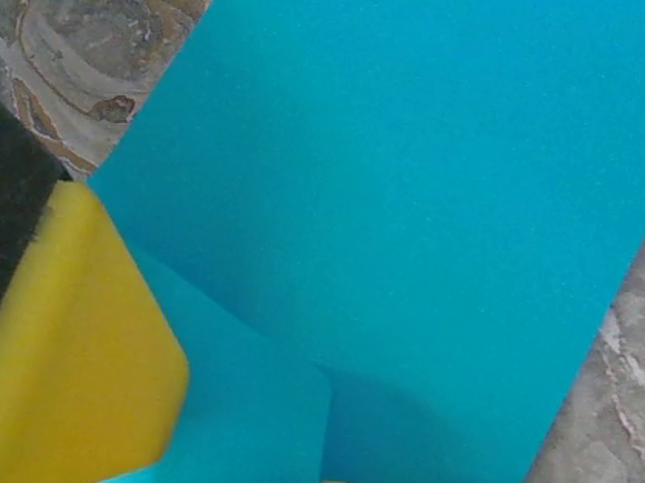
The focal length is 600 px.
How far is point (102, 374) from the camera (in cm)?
6.8
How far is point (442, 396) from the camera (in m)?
0.097
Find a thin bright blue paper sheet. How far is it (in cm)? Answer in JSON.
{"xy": [407, 149], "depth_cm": 10.9}
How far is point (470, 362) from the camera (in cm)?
9.8
